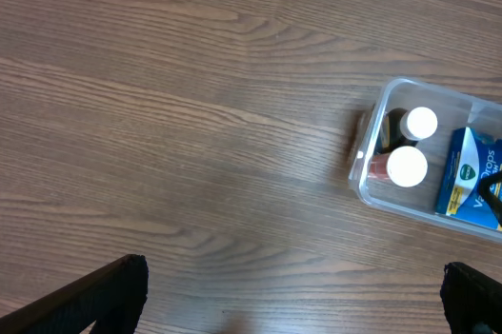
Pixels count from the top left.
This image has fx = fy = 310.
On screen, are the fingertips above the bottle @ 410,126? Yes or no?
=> No
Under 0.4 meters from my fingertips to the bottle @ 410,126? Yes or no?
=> Yes
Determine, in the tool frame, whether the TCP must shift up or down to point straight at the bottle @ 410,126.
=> Down
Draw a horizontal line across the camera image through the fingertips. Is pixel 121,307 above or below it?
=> Below
